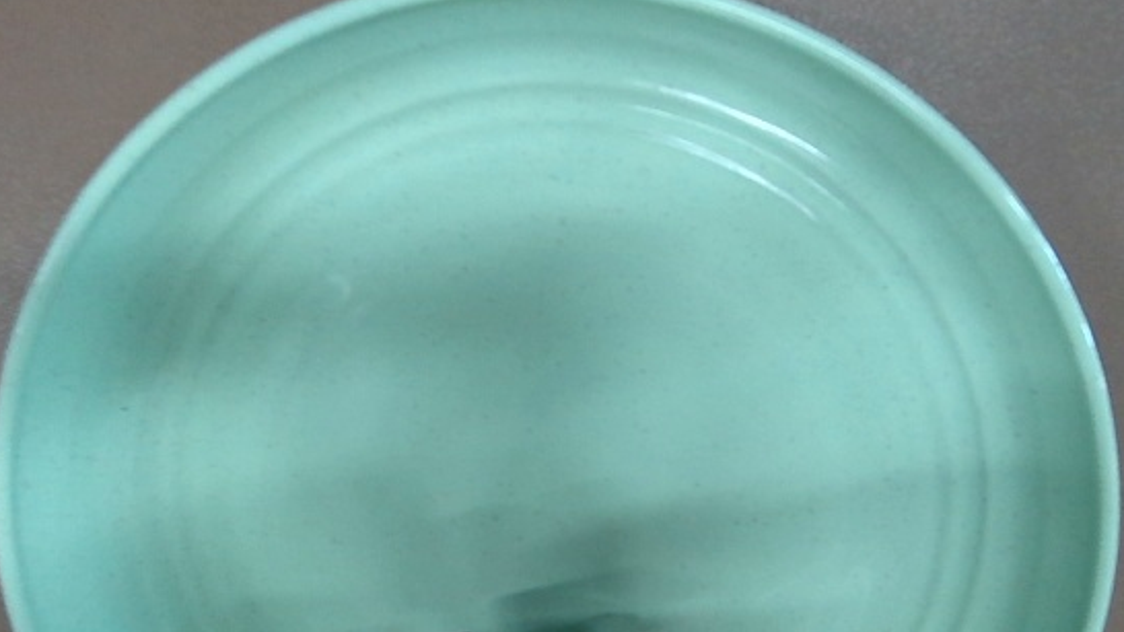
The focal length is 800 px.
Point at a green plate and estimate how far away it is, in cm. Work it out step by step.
Location: (554, 260)
Edges: (2, 372), (1111, 411)
Size in pixels = √((1111 - 2)² + (411 - 372)²) = 1110 px
Physical size ≈ 20.6 cm
Distance from the camera = focal length · physical size / size in pixels = 800 · 20.6 / 1110 = 14.8 cm
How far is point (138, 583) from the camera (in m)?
0.163
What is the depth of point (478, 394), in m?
0.156
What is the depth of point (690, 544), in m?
0.162
